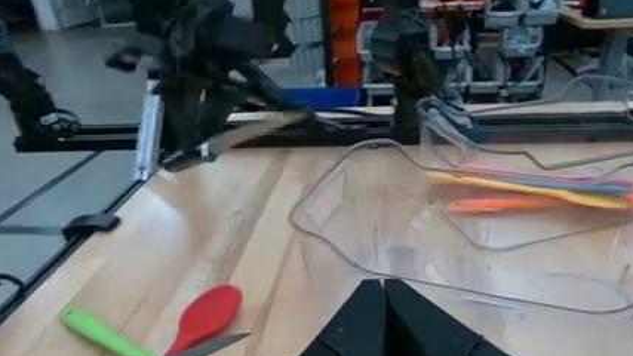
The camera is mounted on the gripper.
From where the camera stands, is the surface at [415, 223] or the surface at [42, 181] closer?
surface at [415, 223]
How far off is the surface at [578, 174] from whoever took this picture? Answer in cm.
57.8
Give the depth of the surface at [171, 307] relative to the camera. Answer in cm.
41.5
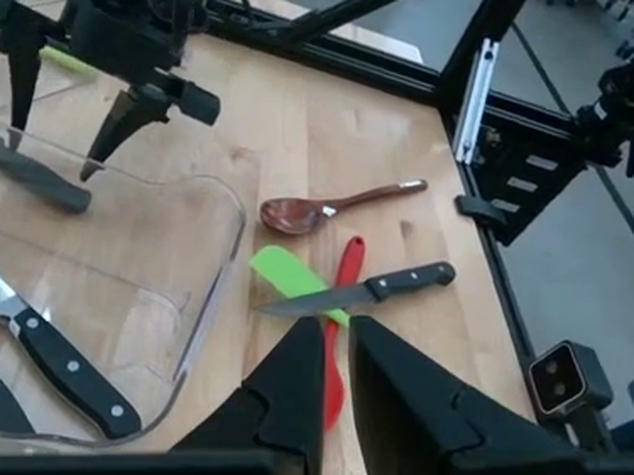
From where the camera stands, is the surface at [612, 217] or the surface at [401, 433] closer?
surface at [401, 433]
How far off is the surface at [595, 174] from whoever took this picture? Answer in cm.
268.6
Give the depth of the surface at [207, 269] relative to the camera. Answer in cm.
39.0
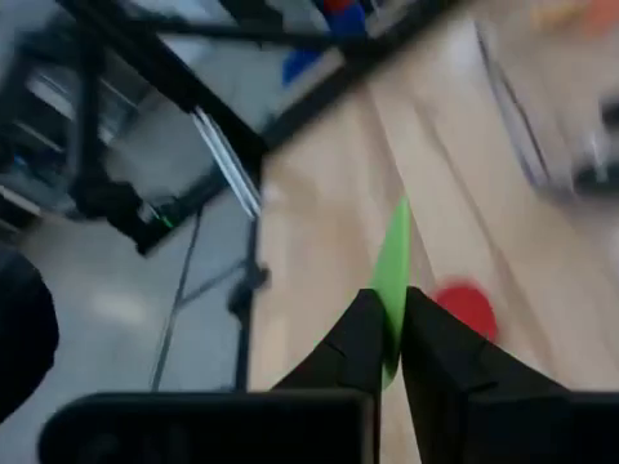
From where the camera stands, is the surface at [423, 77] or the surface at [374, 218] closer?
surface at [374, 218]
How far off is the surface at [435, 357] from whoever took this picture? Answer in cm.
6.7
Give the depth of the surface at [476, 50] relative to the camera. Answer in cm.
40.4
